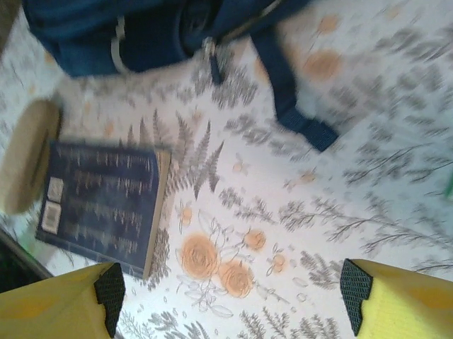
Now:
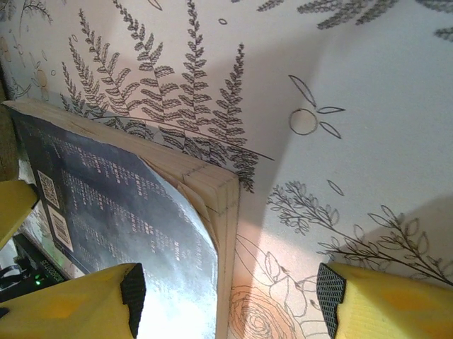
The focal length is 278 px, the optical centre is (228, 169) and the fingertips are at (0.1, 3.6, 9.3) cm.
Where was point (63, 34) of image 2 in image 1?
[138, 115]
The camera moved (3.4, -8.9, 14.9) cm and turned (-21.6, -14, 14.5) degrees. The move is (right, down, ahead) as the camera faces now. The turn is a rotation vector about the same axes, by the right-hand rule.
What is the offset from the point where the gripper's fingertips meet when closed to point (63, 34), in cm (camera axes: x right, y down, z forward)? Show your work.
Same point in image 1: (138, 115)
Lens distortion: small
With the camera's turn undone = (138, 115) rotated by (21.6, 14, -14.5) degrees = (176, 19)
Disparity in x = 176 - 63 = 113 px
Pixels from centre = 176 - 228 = -52 px
Depth = (focal length * move right - pixels from centre * move ahead) / disparity = (278 * 3.4 - (-52) * 14.9) / 113 = (945.2 - (-774.8)) / 113 = 1720 / 113 = 15.2 cm
Right of the camera ≈ -9.2 cm
Down from the camera ≈ -7.5 cm
From the fingertips = (right, down, depth) - fingertips = (-9.2, -7.5, 15.2) - (0.1, 3.6, 9.3) = (-9.3, -11.1, 5.9) cm
Is that point where the fingertips would close? no
